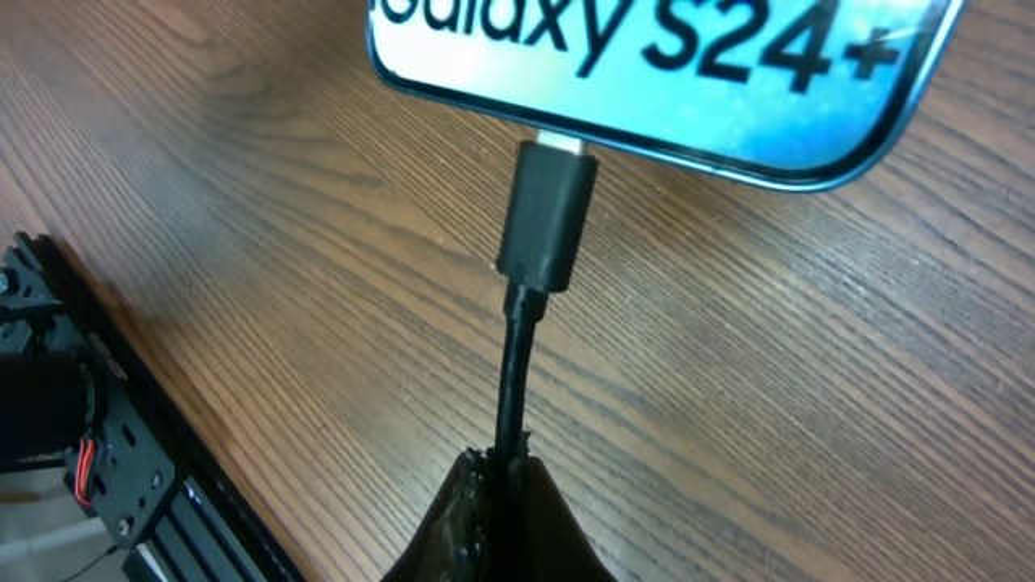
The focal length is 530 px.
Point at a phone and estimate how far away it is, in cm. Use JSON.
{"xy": [760, 91], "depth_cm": 5.3}
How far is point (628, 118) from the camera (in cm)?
6.1
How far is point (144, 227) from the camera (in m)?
0.368
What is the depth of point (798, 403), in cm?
20.9
